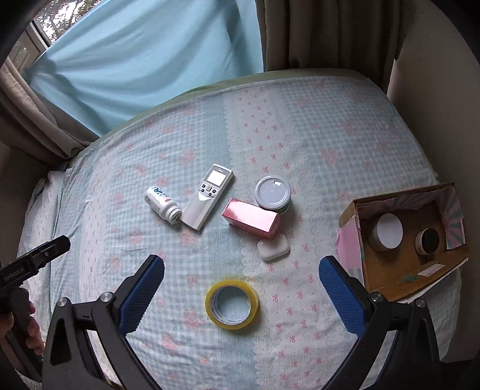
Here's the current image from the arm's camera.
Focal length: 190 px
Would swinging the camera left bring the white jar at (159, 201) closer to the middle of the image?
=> yes
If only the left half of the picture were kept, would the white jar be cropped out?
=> no
